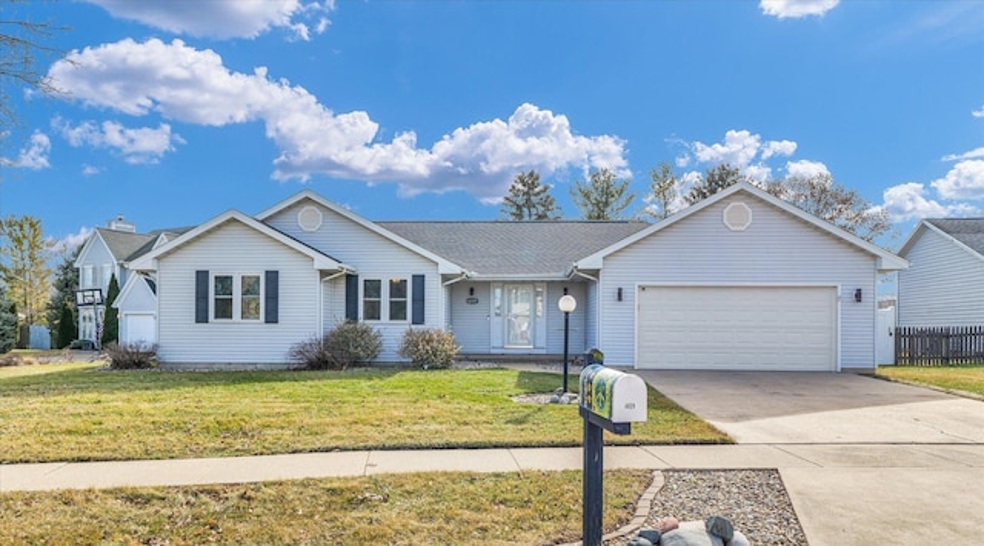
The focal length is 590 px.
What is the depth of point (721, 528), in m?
3.760
